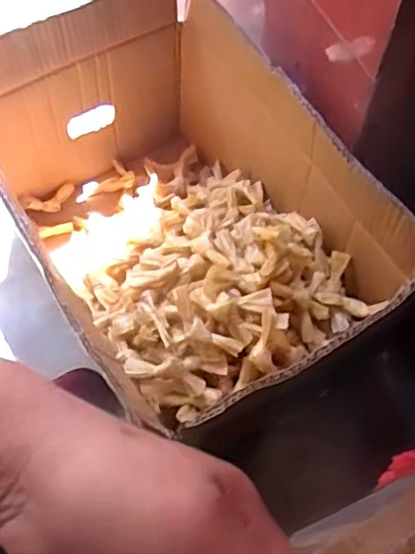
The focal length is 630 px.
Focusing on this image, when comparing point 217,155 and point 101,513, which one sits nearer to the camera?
point 101,513

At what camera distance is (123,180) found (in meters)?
0.861

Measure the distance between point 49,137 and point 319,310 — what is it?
411 millimetres

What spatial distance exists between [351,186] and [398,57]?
0.415ft

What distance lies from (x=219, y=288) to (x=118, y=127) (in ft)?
1.164

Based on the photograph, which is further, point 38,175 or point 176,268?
point 38,175

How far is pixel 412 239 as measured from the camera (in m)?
0.557

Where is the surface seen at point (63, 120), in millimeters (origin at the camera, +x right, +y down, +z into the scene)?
(-182, -195, 793)

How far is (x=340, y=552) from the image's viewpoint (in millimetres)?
328

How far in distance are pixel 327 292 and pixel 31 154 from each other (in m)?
0.417

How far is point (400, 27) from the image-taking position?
19.15 inches

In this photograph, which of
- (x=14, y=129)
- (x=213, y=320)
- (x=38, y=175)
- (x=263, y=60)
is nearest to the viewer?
(x=213, y=320)

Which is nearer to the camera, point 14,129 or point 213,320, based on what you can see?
point 213,320

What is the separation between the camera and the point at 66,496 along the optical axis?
0.667ft

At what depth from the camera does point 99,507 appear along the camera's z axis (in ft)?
0.654

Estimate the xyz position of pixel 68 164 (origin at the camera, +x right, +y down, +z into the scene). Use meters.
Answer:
(-0.188, -0.151, 0.850)

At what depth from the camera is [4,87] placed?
0.699 m

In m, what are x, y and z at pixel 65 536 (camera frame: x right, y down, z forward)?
(-0.049, 0.088, 0.209)

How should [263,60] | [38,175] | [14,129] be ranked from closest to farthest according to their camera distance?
[263,60], [14,129], [38,175]

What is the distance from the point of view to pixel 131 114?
0.853 m

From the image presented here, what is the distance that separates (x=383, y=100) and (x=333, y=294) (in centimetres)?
20.1

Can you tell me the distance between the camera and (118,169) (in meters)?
0.898

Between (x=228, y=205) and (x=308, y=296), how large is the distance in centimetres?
19.7
